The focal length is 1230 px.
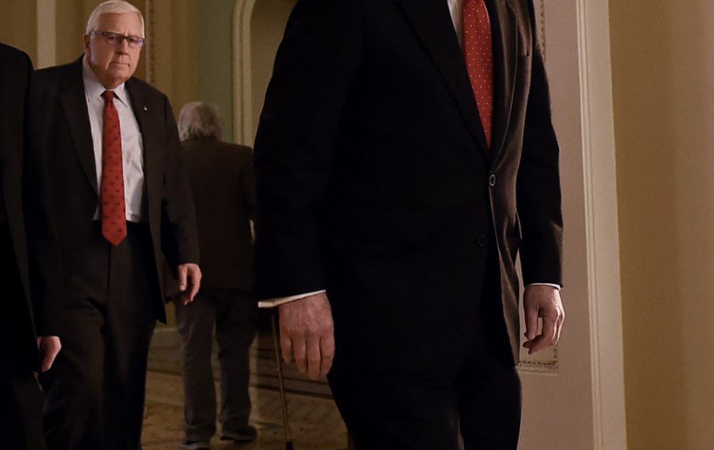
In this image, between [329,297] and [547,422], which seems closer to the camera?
[329,297]

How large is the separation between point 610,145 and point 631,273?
15.3 inches

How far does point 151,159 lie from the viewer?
12.0 ft

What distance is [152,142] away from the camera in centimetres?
369

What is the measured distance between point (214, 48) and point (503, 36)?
853 cm

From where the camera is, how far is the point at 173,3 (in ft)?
30.2

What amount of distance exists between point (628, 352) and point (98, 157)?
5.52 ft

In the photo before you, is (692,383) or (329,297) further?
(692,383)

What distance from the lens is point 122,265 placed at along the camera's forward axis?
3493 millimetres

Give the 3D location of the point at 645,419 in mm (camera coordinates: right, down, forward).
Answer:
(850, 572, 3768)

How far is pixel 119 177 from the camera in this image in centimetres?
352

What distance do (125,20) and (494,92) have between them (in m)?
1.85

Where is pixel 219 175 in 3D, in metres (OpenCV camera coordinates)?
(-0.62, -0.22, 5.52)

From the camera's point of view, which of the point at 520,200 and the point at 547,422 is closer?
the point at 520,200

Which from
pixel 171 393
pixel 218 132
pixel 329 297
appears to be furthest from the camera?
pixel 171 393

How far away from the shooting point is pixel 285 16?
1162cm

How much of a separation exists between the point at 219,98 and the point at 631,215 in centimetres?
694

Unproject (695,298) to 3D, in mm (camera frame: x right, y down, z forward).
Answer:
(961, 209, 3623)

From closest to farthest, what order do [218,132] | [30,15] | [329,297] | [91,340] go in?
[329,297]
[91,340]
[218,132]
[30,15]

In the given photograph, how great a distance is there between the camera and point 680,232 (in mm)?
3659

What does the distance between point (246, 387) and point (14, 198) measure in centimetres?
341

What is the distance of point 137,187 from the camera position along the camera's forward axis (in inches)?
142

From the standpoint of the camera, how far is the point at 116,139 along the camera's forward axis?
3.56 m
